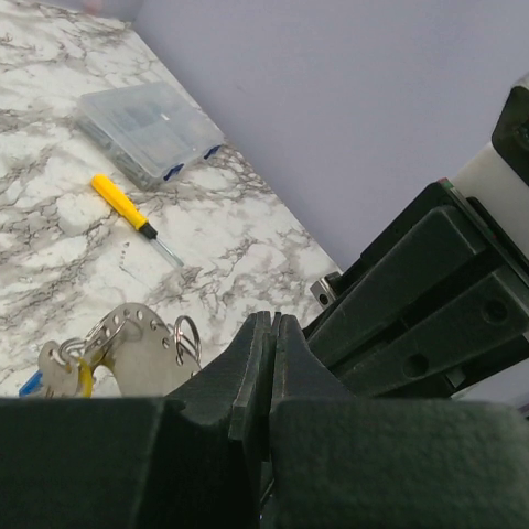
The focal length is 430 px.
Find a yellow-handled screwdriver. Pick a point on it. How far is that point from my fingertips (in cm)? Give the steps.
Where the fingertips would meet: pixel (273, 324), depth ≈ 14.9 cm
Yellow-handled screwdriver: pixel (103, 184), depth ≈ 50.7 cm
Forward = object depth - fingertip depth = 50.7 - 14.9 = 35.8 cm
Right of the fingertips ≈ -21.8 cm
Down from the fingertips ≈ -11.9 cm
Distance = √(forward² + right² + down²) = √(35.8² + (-21.8)² + (-11.9)²) = 43.6 cm
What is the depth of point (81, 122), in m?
0.547
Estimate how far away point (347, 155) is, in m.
0.763
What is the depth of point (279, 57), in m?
0.759
